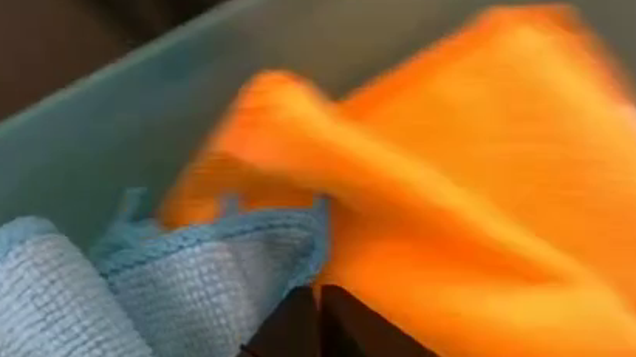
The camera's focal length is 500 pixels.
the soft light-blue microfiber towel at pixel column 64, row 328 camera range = 86 mm
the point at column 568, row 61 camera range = 121 mm
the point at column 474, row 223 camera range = 112 mm
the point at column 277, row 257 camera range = 109 mm
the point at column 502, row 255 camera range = 114 mm
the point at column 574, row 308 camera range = 112 mm
